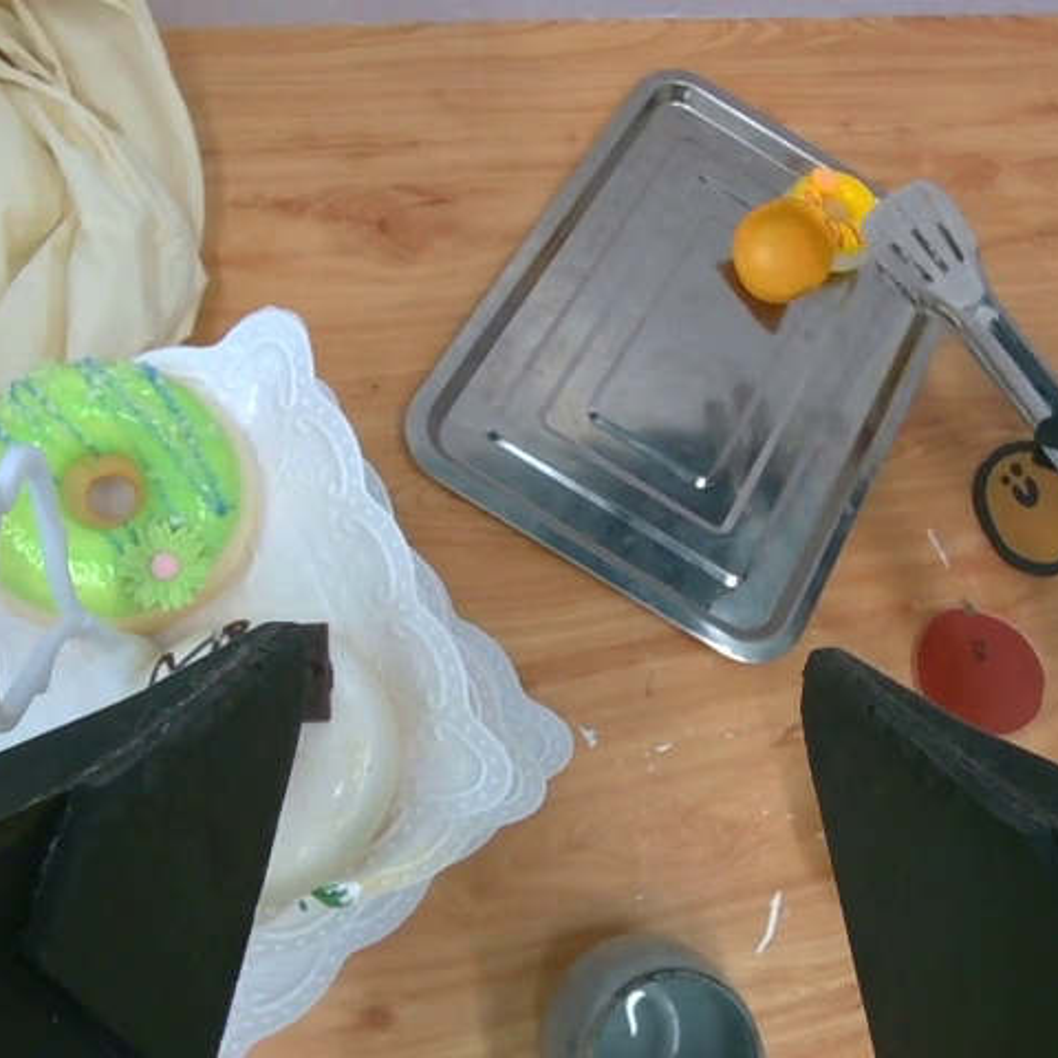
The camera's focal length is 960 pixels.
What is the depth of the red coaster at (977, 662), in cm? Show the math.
Actual size: about 8.4 cm
Edges: (920, 639), (1041, 699)
Size in pixels = sqrt((1041 - 920)^2 + (699 - 639)^2) = 135 px
Depth = focal length * actual size / size in pixels = 960 * 8.4 / 135 = 59.7 cm
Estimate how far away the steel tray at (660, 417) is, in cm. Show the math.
Actual size: about 25.9 cm
Edges: (520, 249), (878, 466)
Size in pixels = sqrt((878 - 520)^2 + (466 - 249)^2) = 419 px
Depth = focal length * actual size / size in pixels = 960 * 25.9 / 419 = 59.3 cm
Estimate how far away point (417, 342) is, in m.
0.562
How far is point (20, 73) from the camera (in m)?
0.456
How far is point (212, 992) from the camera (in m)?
0.112
